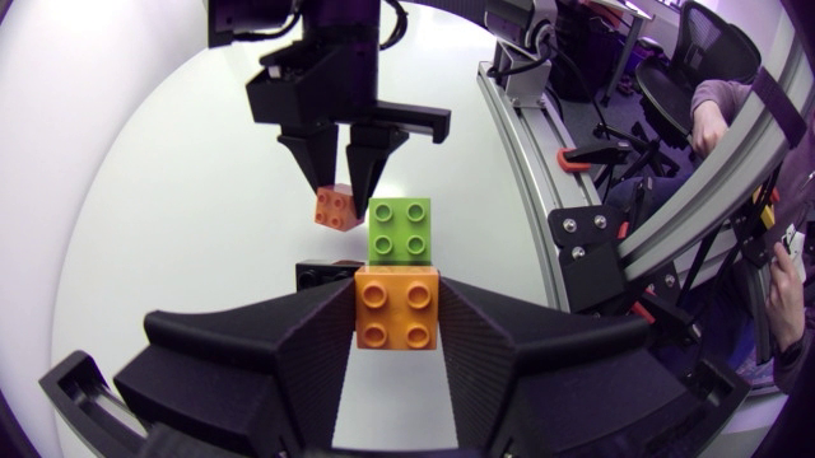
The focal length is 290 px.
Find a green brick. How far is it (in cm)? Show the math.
Pixel: (397, 215)
Edges: (369, 231), (429, 231)
Apparent size = 429 - 369 = 60 px
True size ≈ 3.0 cm
Depth = focal length × true size / apparent size = 290 × 3.0 / 60 = 14.5 cm
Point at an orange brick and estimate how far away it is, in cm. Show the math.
Pixel: (335, 215)
Edges: (339, 185), (339, 229)
Apparent size = 229 - 185 = 44 px
True size ≈ 3.6 cm
Depth = focal length × true size / apparent size = 290 × 3.6 / 44 = 23.7 cm
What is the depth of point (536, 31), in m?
0.233
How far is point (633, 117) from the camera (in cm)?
139.7
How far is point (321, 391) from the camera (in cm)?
6.0
